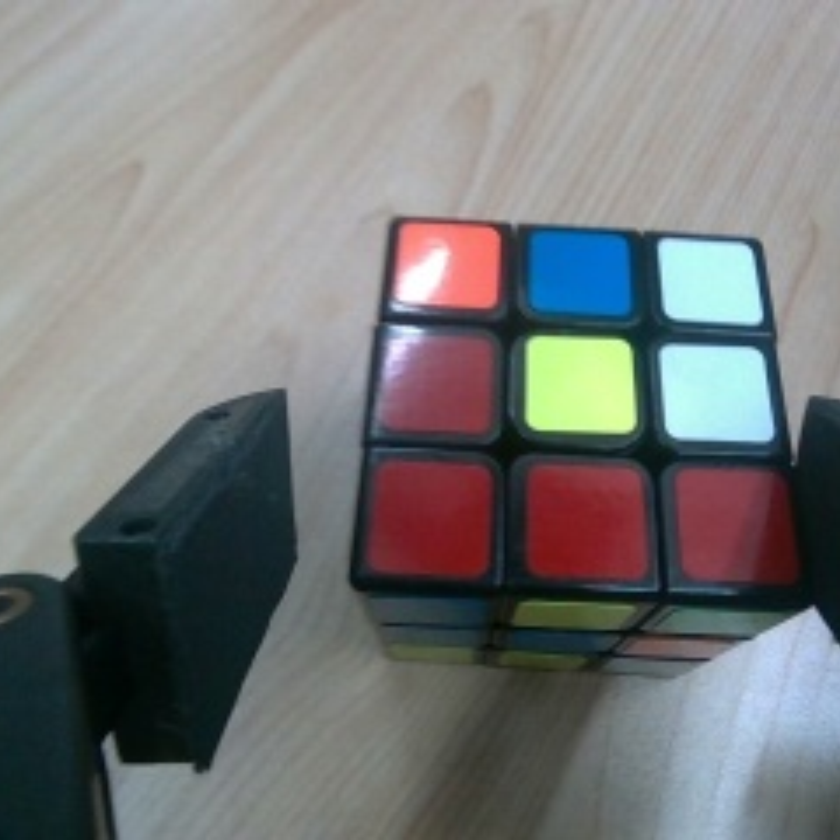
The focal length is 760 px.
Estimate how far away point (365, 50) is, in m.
0.210
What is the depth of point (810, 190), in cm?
19.1
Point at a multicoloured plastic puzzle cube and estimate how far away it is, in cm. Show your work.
Location: (579, 533)
Opposite edges: (366, 436), (789, 461)
Apparent size = √((789 - 366)² + (461 - 436)²) = 424 px
True size ≈ 5.2 cm
Depth = focal length · true size / apparent size = 760 · 5.2 / 424 = 9.3 cm
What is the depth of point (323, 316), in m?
0.172
